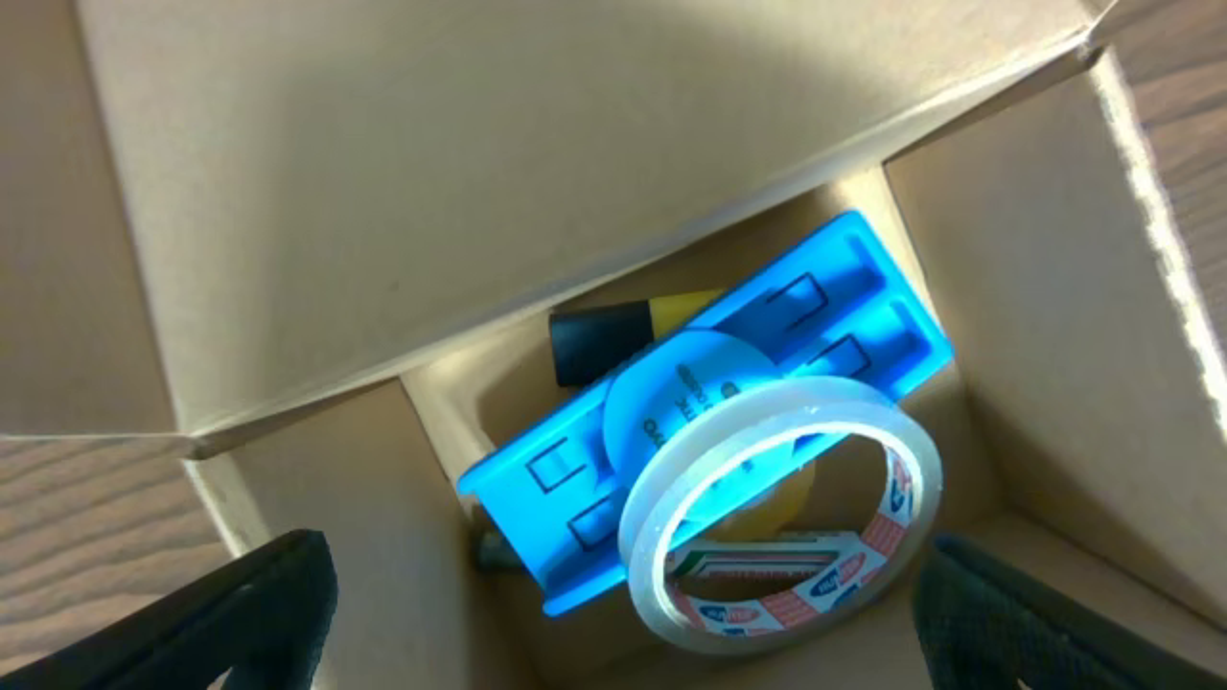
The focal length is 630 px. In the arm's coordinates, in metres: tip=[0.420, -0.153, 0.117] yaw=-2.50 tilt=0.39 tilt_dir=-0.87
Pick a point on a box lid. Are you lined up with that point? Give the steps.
Box lid: at (403, 163)
Going straight down, the gripper lands at: (622, 447)
Error right in the picture ≈ -0.043 m
Error up in the picture ≈ 0.068 m
Picture right, in the arm's axes = (cos(yaw), sin(yaw)) = (cos(-2.50), sin(-2.50)) = (-0.801, -0.598)
Picture up, in the arm's axes = (-sin(yaw), cos(yaw)) = (0.598, -0.801)
Move = error right · picture right + error up · picture up = -0.043 · (-0.801, -0.598) + 0.068 · (0.598, -0.801) = (0.075, -0.029) m
Goal = tip + move = (0.420, -0.153) + (0.075, -0.029) = (0.495, -0.182) m
Length of the move = √(0.075² + (-0.029)²) = 0.080 m
Lined up (within 0.02 m)? 0.080 ≥ 0.02, so no
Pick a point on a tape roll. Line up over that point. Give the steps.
Tape roll: at (794, 409)
Going straight down, the gripper lands at: (622, 447)
Error right in the picture ≈ 0.042 m
Error up in the picture ≈ 0.015 m
Picture right, in the arm's axes = (cos(yaw), sin(yaw)) = (cos(-2.50), sin(-2.50)) = (-0.801, -0.598)
Picture up, in the arm's axes = (-sin(yaw), cos(yaw)) = (0.598, -0.801)
Move = error right · picture right + error up · picture up = 0.042 · (-0.801, -0.598) + 0.015 · (0.598, -0.801) = (-0.025, -0.037) m
Goal = tip + move = (0.420, -0.153) + (-0.025, -0.037) = (0.395, -0.190) m
Length of the move = √((-0.025)² + (-0.037)²) = 0.045 m
Lined up before moving (within 0.02 m)? 0.045 ≥ 0.02, so no
